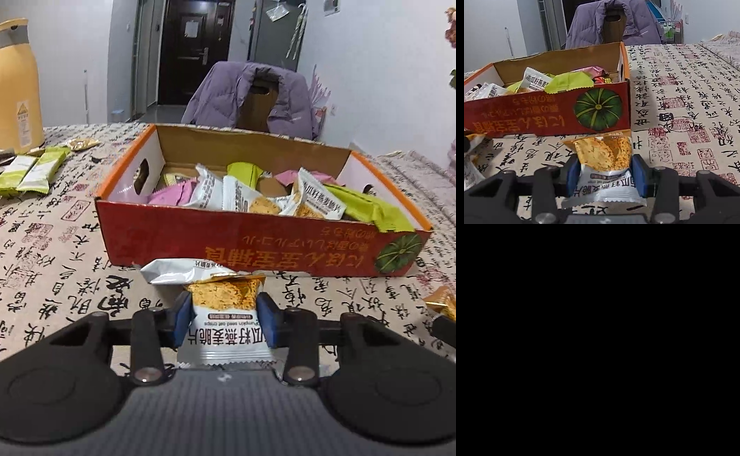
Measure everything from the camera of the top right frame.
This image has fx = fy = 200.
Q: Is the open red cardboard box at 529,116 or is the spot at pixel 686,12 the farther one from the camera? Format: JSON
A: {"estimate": "spot at pixel 686,12"}
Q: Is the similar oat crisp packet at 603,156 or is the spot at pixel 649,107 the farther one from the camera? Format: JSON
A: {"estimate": "spot at pixel 649,107"}
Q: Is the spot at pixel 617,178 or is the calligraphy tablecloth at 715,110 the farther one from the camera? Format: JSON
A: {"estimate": "calligraphy tablecloth at 715,110"}
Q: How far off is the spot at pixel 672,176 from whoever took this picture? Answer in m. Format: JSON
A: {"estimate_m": 0.085}
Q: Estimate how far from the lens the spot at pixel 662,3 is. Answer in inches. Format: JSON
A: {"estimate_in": 97.5}
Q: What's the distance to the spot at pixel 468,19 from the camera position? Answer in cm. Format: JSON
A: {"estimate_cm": 241.5}
